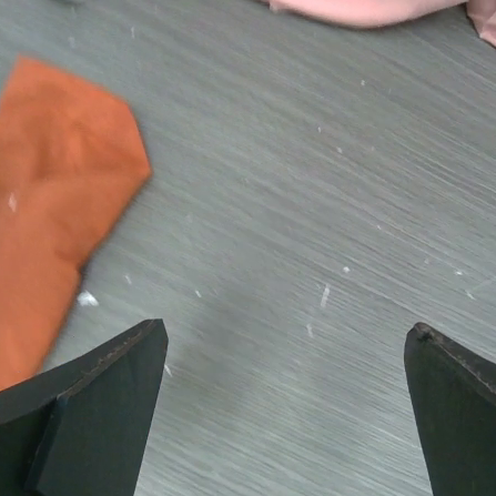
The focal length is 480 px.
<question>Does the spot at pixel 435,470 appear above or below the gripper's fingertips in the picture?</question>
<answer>Below.</answer>
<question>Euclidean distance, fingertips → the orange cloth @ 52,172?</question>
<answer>8.7 in.</answer>
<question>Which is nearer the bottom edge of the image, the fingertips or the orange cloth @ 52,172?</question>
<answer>The fingertips.</answer>
